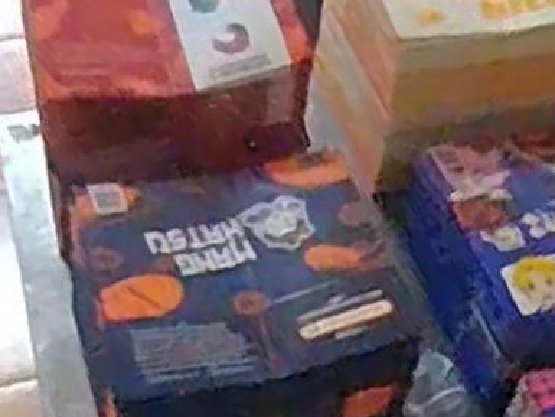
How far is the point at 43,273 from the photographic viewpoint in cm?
80.7

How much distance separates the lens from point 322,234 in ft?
2.231

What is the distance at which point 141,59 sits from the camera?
72.7cm

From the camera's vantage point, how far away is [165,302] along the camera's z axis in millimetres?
650

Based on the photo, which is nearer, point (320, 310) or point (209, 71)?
point (320, 310)

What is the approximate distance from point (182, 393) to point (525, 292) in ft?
0.725

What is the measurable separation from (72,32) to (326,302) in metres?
0.244

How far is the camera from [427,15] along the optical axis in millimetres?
757

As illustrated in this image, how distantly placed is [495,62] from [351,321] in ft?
0.803

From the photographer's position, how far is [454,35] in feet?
2.491

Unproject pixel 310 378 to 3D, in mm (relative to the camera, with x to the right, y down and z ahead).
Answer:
(19, 99, 645)

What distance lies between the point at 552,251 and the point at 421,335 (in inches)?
4.55

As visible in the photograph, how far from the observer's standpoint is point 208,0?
30.47 inches

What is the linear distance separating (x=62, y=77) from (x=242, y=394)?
22.7 centimetres

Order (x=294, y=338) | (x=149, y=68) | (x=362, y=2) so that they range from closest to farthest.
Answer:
1. (x=294, y=338)
2. (x=149, y=68)
3. (x=362, y=2)

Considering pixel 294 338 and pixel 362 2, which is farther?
pixel 362 2

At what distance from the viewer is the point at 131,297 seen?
2.101 ft

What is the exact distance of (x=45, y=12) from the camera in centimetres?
74.1

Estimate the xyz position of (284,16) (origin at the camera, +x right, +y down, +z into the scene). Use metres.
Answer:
(0.005, -0.124, 0.729)

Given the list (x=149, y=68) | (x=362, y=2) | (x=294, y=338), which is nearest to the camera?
(x=294, y=338)

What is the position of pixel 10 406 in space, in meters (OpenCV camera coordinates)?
(-0.400, 0.298, 1.707)

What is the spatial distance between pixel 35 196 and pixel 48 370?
167 millimetres

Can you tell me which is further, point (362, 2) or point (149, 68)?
point (362, 2)
